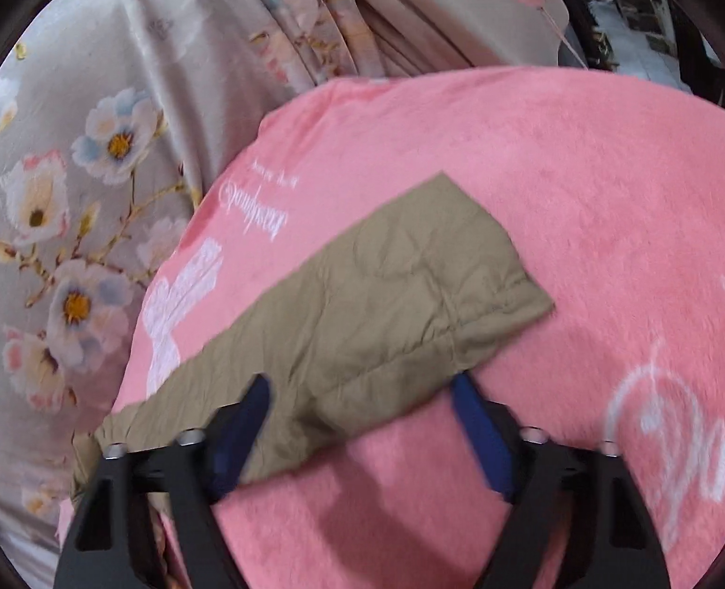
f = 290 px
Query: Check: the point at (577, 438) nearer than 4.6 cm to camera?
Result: nope
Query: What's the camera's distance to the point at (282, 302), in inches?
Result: 7.5 in
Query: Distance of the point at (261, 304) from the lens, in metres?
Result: 0.207 m
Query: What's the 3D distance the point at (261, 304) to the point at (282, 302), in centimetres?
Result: 2.6 cm
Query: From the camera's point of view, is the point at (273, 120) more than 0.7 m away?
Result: nope
